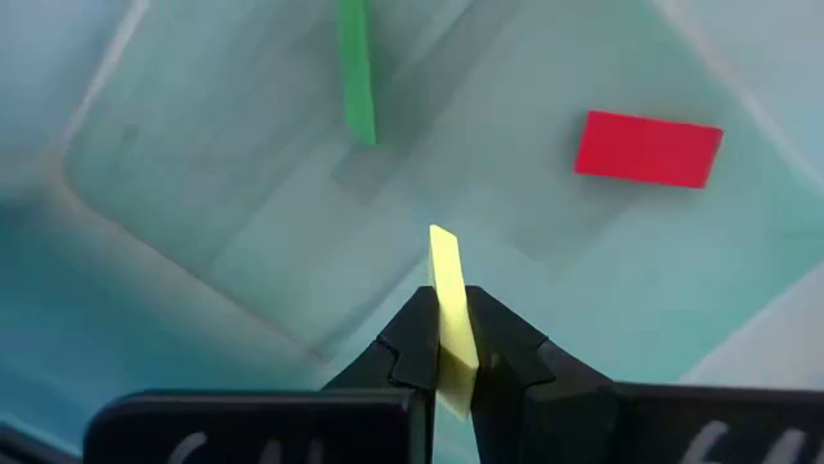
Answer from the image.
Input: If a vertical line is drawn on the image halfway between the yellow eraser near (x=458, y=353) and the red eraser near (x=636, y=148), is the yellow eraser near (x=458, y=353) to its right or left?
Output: left
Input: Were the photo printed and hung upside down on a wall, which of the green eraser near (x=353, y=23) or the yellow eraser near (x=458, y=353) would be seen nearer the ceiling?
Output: the yellow eraser
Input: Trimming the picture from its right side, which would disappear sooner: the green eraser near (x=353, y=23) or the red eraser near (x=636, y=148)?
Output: the red eraser
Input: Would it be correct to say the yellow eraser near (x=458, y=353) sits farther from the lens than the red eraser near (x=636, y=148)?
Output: no
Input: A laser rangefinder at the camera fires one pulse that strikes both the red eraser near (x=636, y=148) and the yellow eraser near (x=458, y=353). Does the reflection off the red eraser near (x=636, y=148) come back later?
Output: yes
